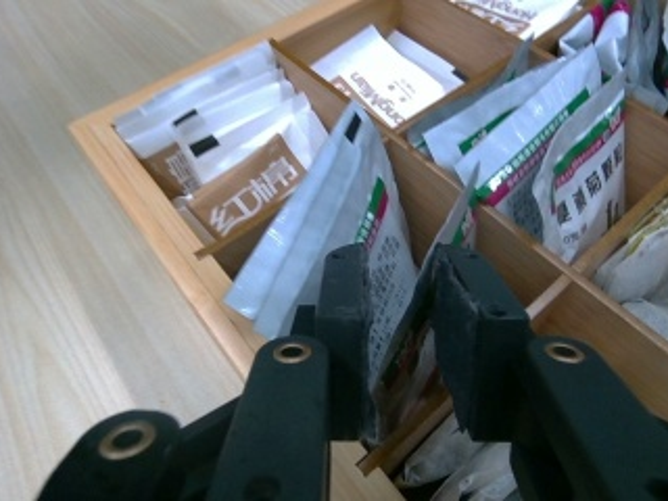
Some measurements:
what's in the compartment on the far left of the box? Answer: it's a row of white and brown packets with white writing on the brown part.
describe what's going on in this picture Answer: a black two-fingered gripper is reaching into a wooden box split into compartments. the compartments hold different packets and sachets, some white and brown, others pale with green and purple bands. the box sits on a light wood-grain surface.
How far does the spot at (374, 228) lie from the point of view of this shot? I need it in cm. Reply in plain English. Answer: In camera coordinates, the spot at (374, 228) has a depth of 12.5 cm.
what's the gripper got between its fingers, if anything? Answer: a thin sachet
